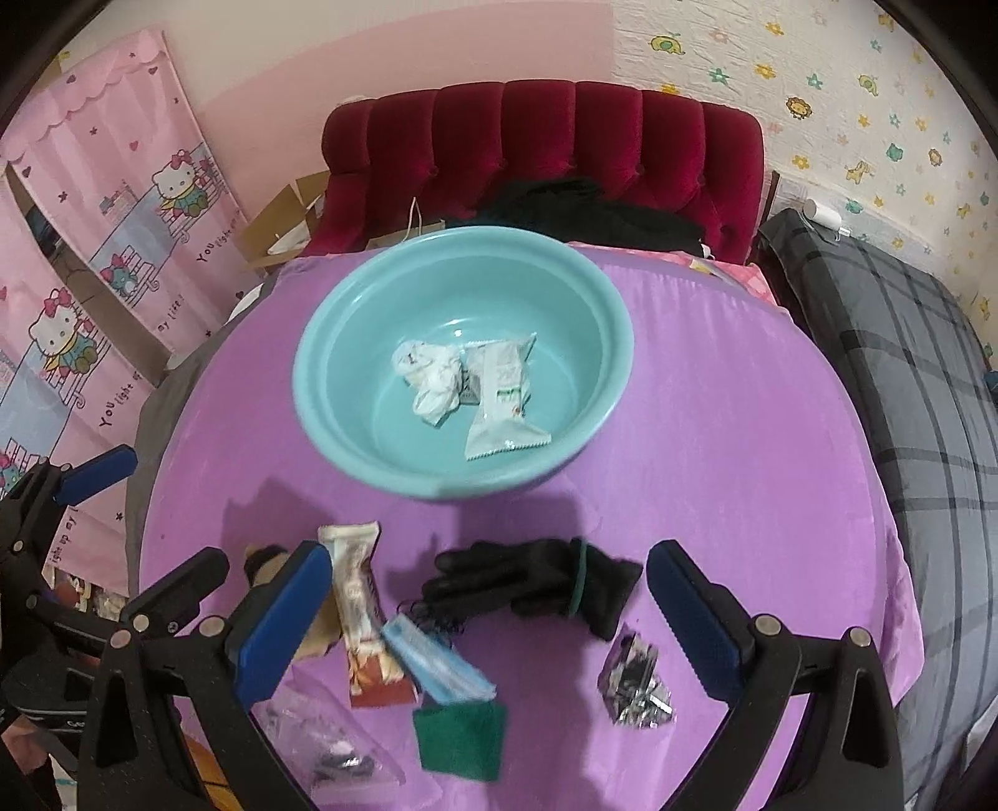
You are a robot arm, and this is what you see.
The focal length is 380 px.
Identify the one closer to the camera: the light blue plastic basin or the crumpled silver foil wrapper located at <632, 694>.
the crumpled silver foil wrapper
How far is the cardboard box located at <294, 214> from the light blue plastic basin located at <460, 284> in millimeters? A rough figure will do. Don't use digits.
one thousand one hundred sixty-six millimetres
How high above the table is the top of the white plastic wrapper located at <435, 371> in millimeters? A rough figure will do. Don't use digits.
fifty millimetres
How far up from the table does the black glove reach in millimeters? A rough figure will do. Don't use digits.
forty-seven millimetres
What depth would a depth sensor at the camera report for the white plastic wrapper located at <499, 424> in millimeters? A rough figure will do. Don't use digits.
three hundred six millimetres
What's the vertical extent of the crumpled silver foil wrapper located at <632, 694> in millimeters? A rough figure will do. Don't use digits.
forty millimetres
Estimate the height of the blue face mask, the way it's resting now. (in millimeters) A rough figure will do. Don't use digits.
forty-nine millimetres
